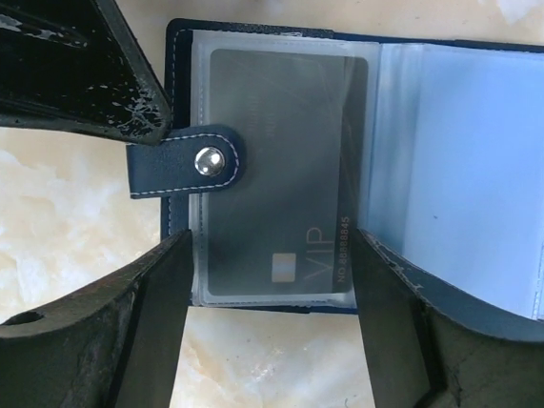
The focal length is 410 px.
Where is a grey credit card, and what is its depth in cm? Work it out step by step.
Position in the image: (287, 98)
Edge pixels: (273, 295), (287, 53)
Size in pixels = √((287 − 273)² + (295 − 53)²) = 242 px
Physical size ≈ 8.6 cm
Depth = focal length × physical size / size in pixels = 410 × 8.6 / 242 = 14.6 cm
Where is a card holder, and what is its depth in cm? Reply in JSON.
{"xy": [474, 183], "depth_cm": 15.0}
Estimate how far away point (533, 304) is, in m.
0.157
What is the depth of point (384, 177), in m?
0.150
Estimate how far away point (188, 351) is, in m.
0.165
